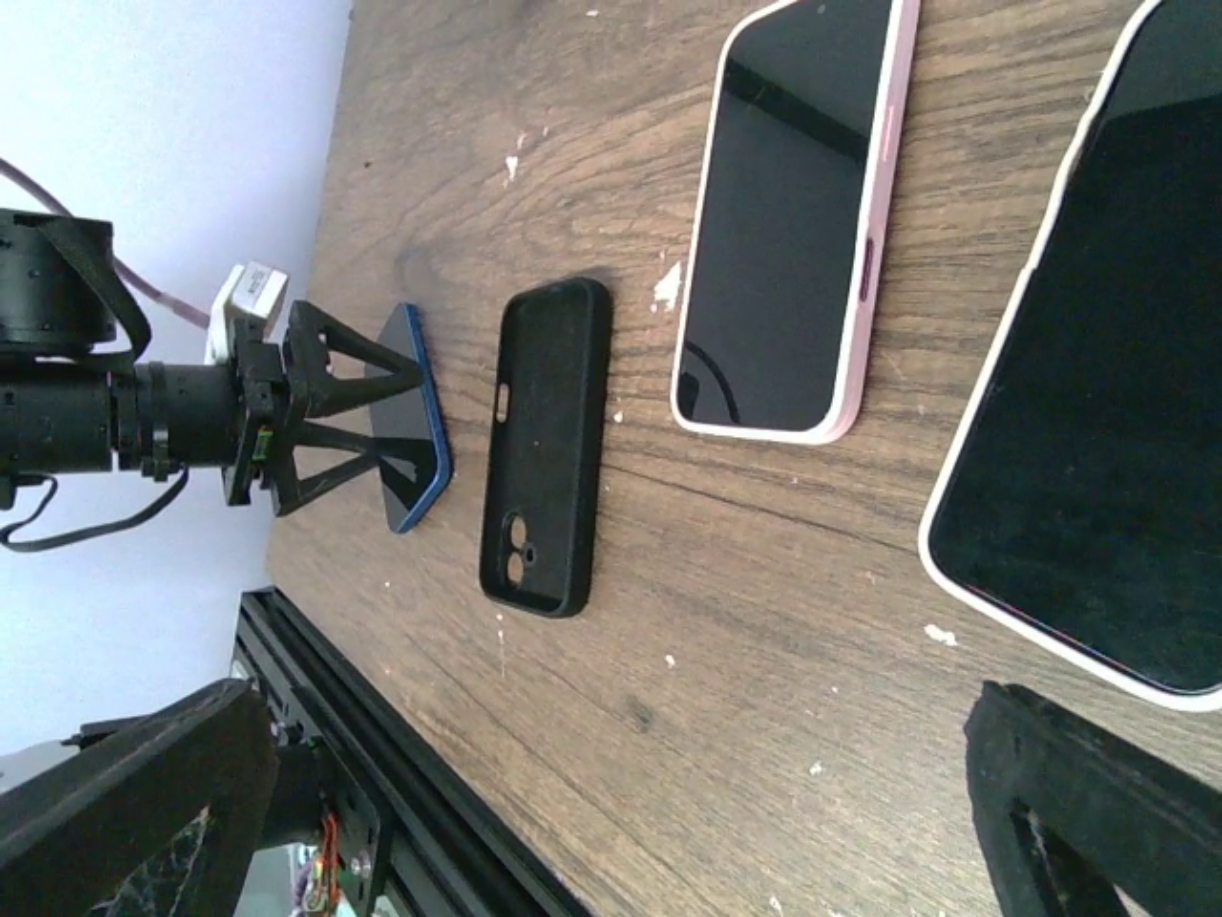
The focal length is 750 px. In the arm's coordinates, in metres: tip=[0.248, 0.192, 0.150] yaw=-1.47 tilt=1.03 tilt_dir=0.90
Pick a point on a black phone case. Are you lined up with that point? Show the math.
Black phone case: pixel (545, 453)
Where the gripper would land if it went straight down: (1049, 674)
Gap right in the image ≈ -0.210 m
Gap up in the image ≈ 0.089 m
Image right, in the arm's axes = (cos(yaw), sin(yaw)) = (cos(-1.47), sin(-1.47)) = (0.101, -0.995)
Image up, in the arm's axes = (-sin(yaw), cos(yaw)) = (0.995, 0.101)
Move = gap right × image right + gap up × image up = -0.210 × (0.101, -0.995) + 0.089 × (0.995, 0.101) = (0.067, 0.218) m
Target = tip + move = (0.248, 0.192) + (0.067, 0.218) = (0.315, 0.410) m
Distance to move = √(0.067² + 0.218²) = 0.228 m
Lined up (within 0.02 m)? 0.228 ≥ 0.02, so no
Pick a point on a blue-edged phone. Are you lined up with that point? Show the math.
Blue-edged phone: pixel (413, 449)
Where the gripper would land if it went straight down: (1049, 674)
Gap right in the image ≈ -0.342 m
Gap up in the image ≈ 0.112 m
Image right, in the arm's axes = (cos(yaw), sin(yaw)) = (cos(-1.47), sin(-1.47)) = (0.101, -0.995)
Image up, in the arm's axes = (-sin(yaw), cos(yaw)) = (0.995, 0.101)
Move = gap right × image right + gap up × image up = -0.342 × (0.101, -0.995) + 0.112 × (0.995, 0.101) = (0.077, 0.352) m
Target = tip + move = (0.248, 0.192) + (0.077, 0.352) = (0.325, 0.544) m
Distance to move = √(0.077² + 0.352²) = 0.360 m
Lined up (within 0.02 m)? 0.360 ≥ 0.02, so no
